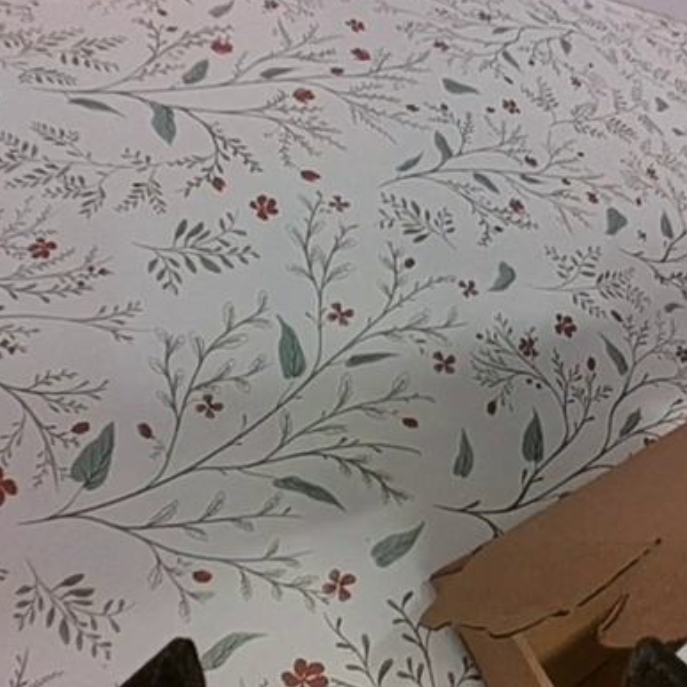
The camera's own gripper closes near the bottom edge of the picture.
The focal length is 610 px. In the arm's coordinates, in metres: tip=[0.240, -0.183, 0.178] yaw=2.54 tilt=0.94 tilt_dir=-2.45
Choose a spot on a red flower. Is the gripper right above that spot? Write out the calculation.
Red flower: at (306, 675)
Where the gripper would land: (270, 649)
Error right in the picture ≈ 0.017 m
Error up in the picture ≈ -0.012 m
Picture right, in the arm's axes = (cos(yaw), sin(yaw)) = (cos(2.54), sin(2.54)) = (-0.824, 0.566)
Picture up, in the arm's axes = (-sin(yaw), cos(yaw)) = (-0.566, -0.824)
Move = error right * picture right + error up * picture up = 0.017 * (-0.824, 0.566) + (-0.012) * (-0.566, -0.824) = (-0.007, 0.020) m
Target = tip + move = (0.240, -0.183) + (-0.007, 0.020) = (0.233, -0.163) m
Distance to move = sqrt((-0.007)^2 + 0.020^2) = 0.021 m
Lined up (within 0.02 m)? 0.021 >= 0.02, so no
